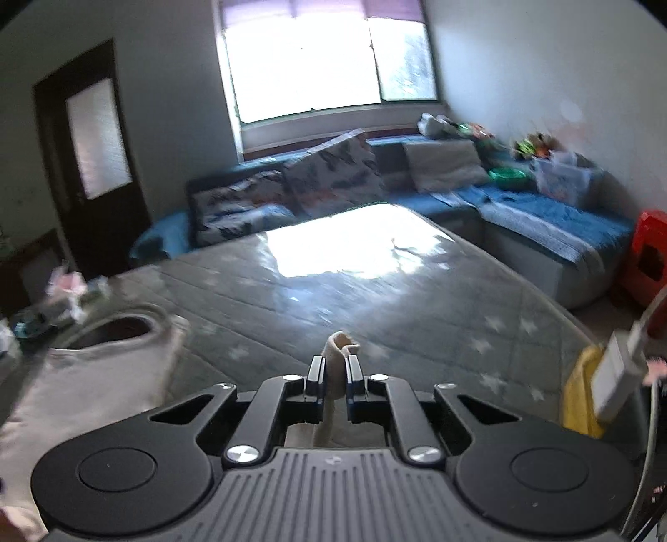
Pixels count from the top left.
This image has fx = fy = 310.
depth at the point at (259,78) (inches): 90.7
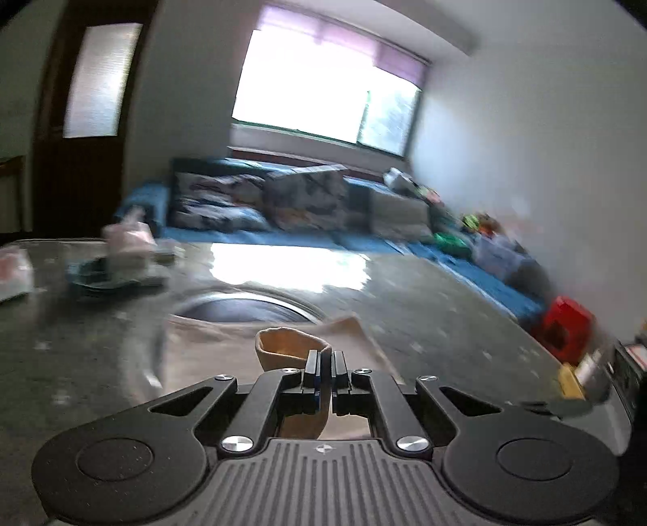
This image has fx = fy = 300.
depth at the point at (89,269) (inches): 15.4
